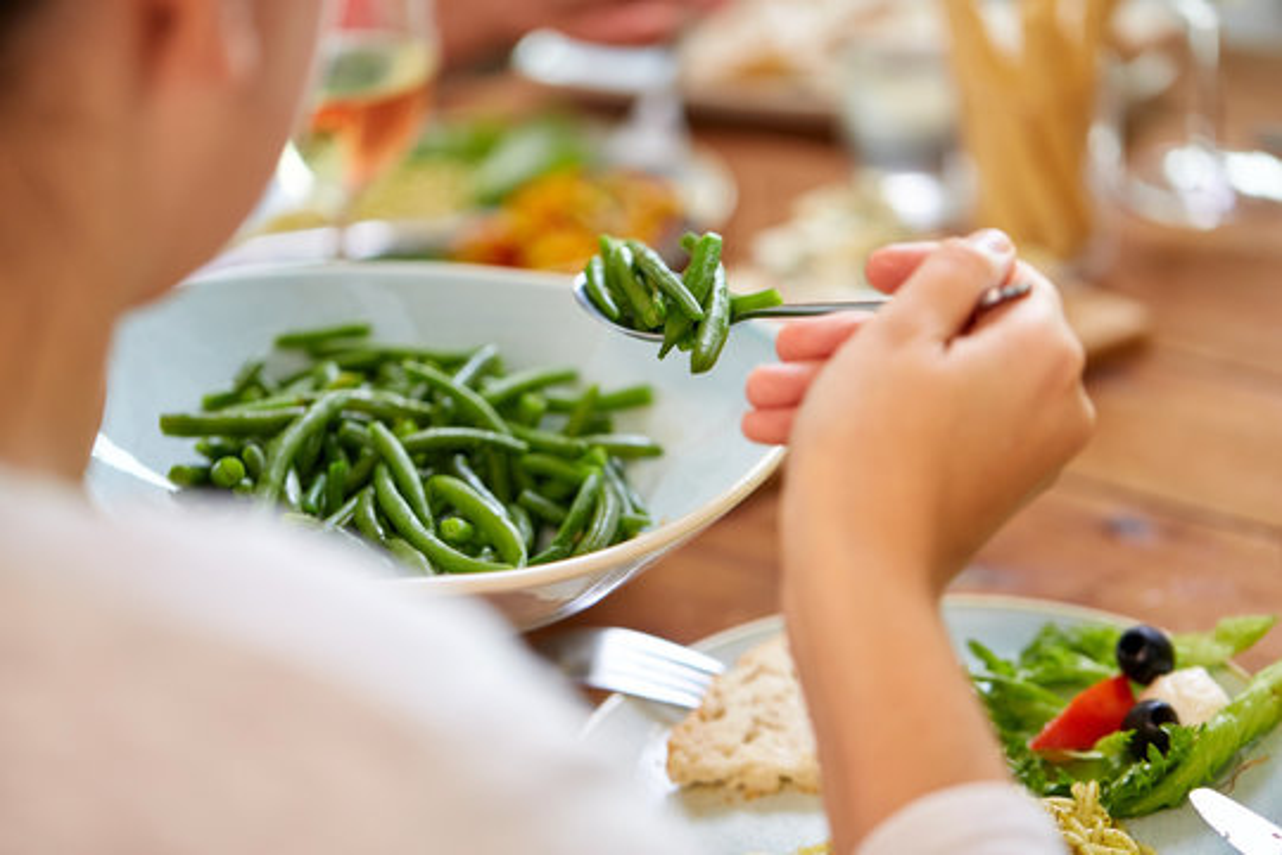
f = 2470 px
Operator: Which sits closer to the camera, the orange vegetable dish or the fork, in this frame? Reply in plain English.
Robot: The fork sits closer.
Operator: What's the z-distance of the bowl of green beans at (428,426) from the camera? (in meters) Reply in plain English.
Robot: Approximately 0.930 meters.
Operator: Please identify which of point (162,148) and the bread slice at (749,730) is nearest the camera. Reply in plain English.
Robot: It looks like point (162,148) is nearer.
